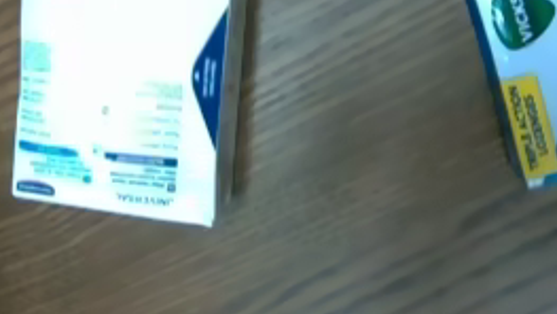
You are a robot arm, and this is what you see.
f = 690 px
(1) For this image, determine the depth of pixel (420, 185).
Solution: ~0.275m
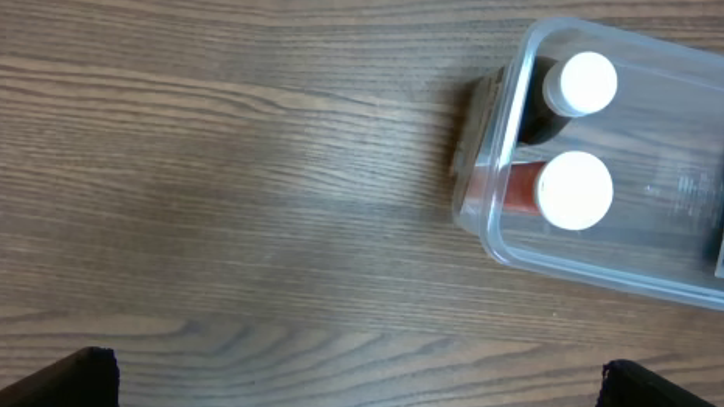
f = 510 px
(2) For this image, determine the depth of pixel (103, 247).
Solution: ~0.327m
